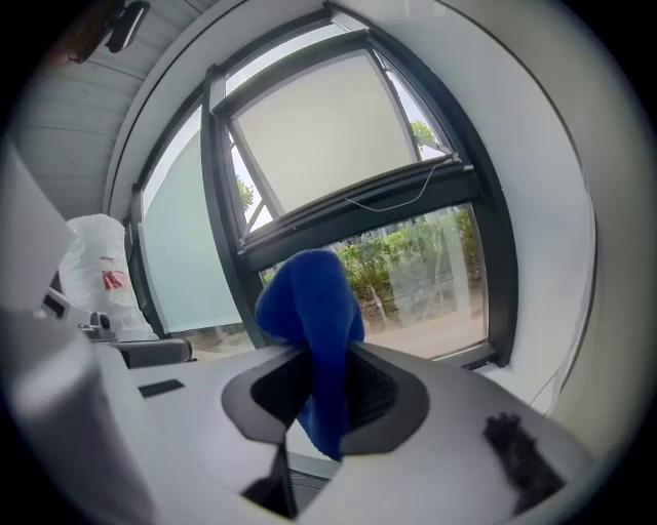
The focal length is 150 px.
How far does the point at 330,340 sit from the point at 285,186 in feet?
2.600

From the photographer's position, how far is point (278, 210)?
78.3 cm

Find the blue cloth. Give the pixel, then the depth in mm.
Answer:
[313, 308], 95 mm

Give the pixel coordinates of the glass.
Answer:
[421, 272]

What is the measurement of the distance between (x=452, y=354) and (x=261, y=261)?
0.840 meters

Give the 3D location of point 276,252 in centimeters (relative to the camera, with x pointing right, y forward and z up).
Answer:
(-18.6, 52.1, 3.9)

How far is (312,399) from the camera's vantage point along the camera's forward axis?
0.085m

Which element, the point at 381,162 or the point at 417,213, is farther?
the point at 381,162

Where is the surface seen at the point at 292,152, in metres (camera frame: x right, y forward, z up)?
(-0.182, 0.638, 0.537)

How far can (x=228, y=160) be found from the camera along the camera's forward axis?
561 millimetres

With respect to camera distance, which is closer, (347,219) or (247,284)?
(347,219)

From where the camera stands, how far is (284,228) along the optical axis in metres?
0.479

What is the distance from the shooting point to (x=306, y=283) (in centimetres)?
10.2

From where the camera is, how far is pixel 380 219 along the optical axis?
0.416m

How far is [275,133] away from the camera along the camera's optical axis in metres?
0.611

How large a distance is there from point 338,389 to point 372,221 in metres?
0.410

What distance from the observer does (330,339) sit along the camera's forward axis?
87 millimetres

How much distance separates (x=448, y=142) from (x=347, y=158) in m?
0.409
